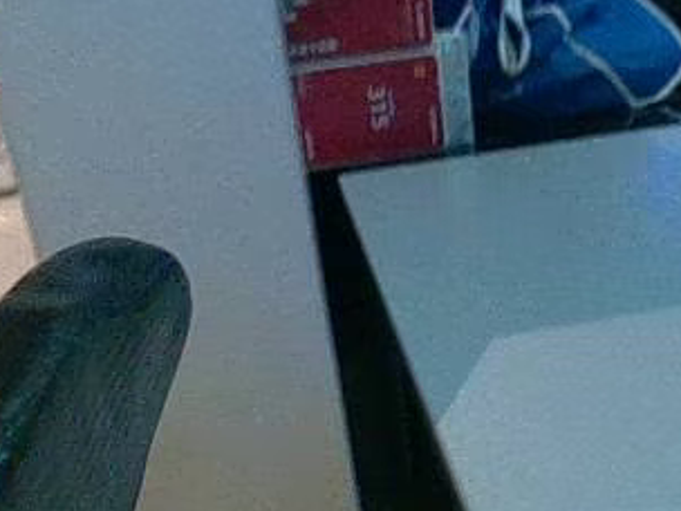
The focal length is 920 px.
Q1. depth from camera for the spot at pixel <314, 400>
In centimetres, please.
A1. I'd say 34.1 cm.

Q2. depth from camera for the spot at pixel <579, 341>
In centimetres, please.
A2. I'd say 48.2 cm.

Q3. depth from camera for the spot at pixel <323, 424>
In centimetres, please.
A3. I'd say 34.5 cm.

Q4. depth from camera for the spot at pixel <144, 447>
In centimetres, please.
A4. I'd say 9.7 cm.

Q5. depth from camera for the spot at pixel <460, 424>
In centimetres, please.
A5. I'd say 42.6 cm.

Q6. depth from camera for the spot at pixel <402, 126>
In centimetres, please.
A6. I'd say 83.6 cm.

